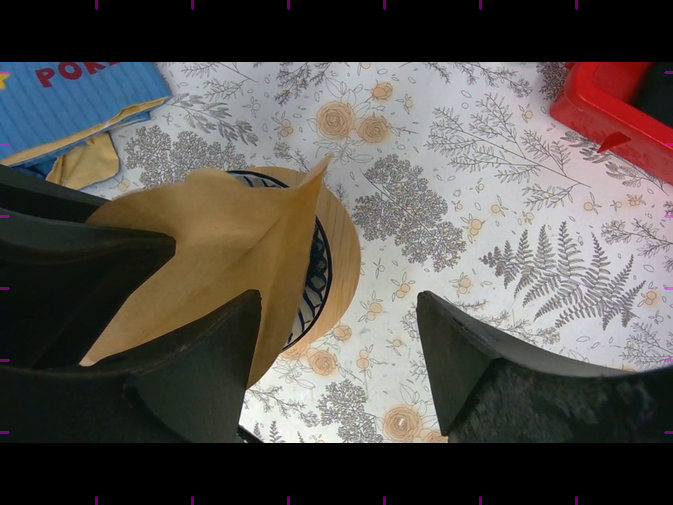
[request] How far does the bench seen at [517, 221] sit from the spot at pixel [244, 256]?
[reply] 28.9 cm
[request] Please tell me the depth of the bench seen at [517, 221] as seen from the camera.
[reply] 34.0 cm
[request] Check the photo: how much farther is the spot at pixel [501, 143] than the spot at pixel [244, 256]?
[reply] 18.0 cm
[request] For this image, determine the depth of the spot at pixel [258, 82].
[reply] 35.9 cm
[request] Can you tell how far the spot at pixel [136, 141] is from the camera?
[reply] 37.5 cm
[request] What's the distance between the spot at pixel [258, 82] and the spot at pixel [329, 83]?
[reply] 7.6 cm
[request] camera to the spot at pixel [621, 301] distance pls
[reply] 33.5 cm
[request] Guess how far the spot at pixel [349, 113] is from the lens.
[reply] 35.1 cm
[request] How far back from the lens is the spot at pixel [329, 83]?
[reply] 35.1 cm
